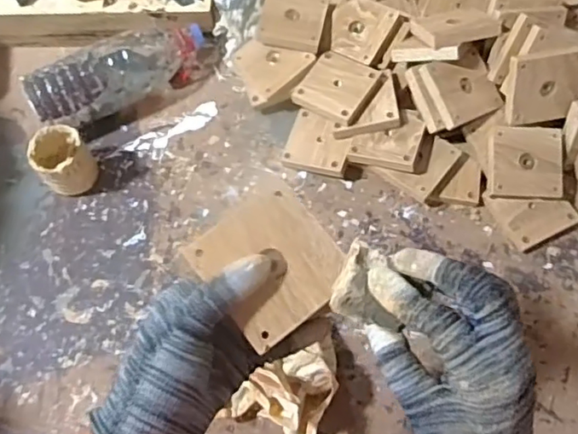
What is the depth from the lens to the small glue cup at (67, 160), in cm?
71.2
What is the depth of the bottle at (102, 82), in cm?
75.5
